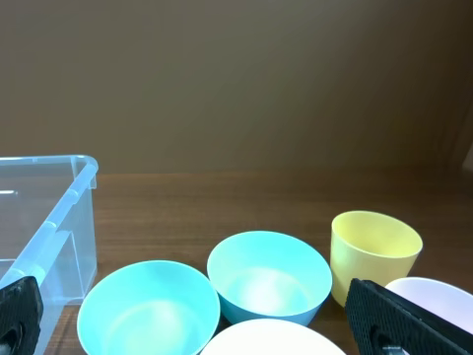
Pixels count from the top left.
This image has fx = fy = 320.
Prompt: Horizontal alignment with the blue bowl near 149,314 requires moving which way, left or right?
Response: left

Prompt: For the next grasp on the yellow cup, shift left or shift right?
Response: right

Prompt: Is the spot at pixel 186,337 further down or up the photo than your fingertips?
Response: down

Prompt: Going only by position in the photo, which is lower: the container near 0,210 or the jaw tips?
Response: the jaw tips

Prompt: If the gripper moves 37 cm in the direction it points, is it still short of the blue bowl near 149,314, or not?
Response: no

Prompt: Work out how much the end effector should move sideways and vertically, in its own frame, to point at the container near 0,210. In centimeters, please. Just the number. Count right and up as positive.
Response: (-23.1, -11.4)

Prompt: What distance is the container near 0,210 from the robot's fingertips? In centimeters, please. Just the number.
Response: 35.1

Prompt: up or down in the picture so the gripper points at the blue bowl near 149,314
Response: down

